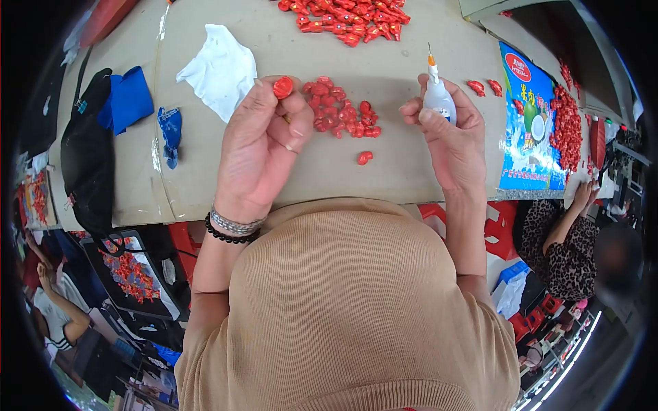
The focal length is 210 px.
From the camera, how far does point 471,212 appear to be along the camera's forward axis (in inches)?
8.85

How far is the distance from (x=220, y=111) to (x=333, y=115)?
132 millimetres

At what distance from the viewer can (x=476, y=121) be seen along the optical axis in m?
0.166

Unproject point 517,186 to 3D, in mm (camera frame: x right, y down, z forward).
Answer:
(378, -61, 315)

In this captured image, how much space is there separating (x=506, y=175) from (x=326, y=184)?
339 millimetres

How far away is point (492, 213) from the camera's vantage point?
3.712 ft

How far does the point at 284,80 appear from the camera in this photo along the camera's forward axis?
0.445 feet

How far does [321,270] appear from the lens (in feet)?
0.598

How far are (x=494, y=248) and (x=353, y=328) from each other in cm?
110.1

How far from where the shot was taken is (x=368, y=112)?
223mm

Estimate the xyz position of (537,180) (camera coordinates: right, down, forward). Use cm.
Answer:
(47.4, -8.2, 31.8)

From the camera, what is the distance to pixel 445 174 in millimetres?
215

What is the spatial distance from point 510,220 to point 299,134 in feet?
3.503

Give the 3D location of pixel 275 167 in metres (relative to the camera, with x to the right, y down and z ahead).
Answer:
(-0.056, -0.044, 0.186)

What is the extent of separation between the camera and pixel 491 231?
1104 mm

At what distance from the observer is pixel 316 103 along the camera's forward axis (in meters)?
0.208

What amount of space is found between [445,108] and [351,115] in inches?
3.95
